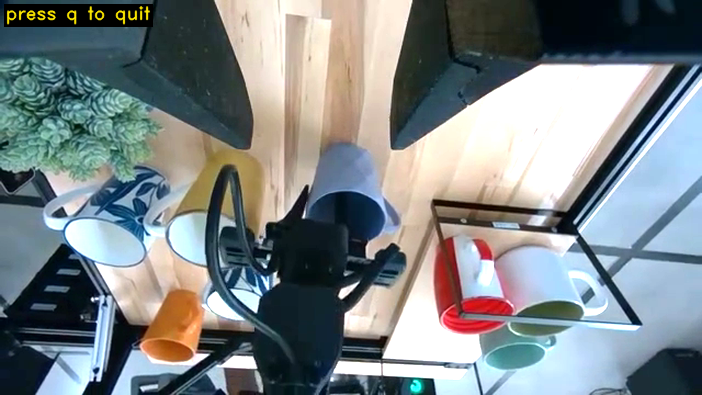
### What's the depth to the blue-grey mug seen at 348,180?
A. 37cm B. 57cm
A

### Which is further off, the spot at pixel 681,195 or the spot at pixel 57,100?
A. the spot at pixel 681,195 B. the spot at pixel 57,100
A

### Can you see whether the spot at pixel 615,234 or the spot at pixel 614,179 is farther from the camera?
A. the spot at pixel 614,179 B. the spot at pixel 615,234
B

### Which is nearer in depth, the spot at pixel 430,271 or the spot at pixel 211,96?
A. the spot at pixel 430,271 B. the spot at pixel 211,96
B

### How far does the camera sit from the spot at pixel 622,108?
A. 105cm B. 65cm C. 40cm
C

